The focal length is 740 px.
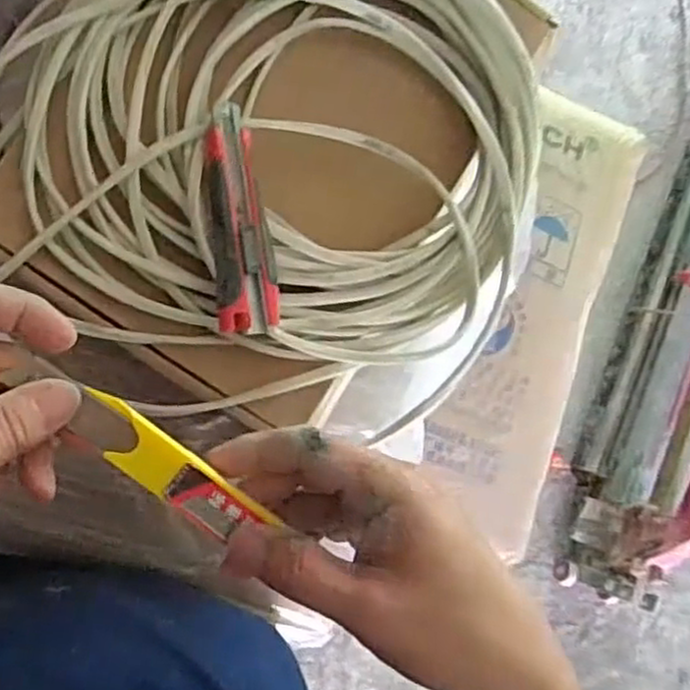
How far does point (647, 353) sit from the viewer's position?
64.87 inches

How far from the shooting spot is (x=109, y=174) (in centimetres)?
42.9

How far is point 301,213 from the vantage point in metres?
0.620

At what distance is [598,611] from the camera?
1.646m

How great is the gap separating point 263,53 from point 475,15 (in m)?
0.134

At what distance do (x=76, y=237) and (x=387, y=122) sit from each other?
0.772ft

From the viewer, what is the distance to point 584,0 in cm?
168.1

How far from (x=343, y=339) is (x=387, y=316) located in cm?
3.2

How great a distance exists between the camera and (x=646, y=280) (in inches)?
65.84

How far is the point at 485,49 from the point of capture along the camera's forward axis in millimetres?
497

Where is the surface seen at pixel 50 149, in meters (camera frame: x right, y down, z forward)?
(-0.184, -0.122, 0.427)

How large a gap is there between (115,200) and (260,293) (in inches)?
4.21

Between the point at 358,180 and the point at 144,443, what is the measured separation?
35.5 centimetres

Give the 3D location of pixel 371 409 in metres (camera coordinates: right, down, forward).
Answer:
(0.013, 0.050, 0.602)

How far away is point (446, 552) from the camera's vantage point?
295mm

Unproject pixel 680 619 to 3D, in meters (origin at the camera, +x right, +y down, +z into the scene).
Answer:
(0.652, 0.559, 1.705)

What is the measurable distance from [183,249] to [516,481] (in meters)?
0.720

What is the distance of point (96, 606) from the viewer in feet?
1.378
